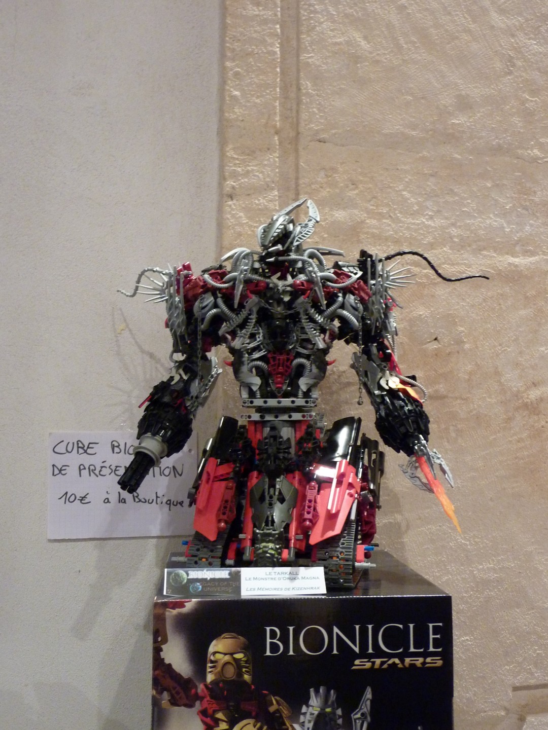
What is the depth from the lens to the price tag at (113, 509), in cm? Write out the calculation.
Edge pixels: (47, 474), (196, 474)
Actual span across the view ~ 21.3 cm
Apparent span = 196 - 47 = 149 px
Focal length ~ 740 px
Distance from the camera = focal length * actual span / apparent span = 740 * 21.3 / 149 = 105.8 cm
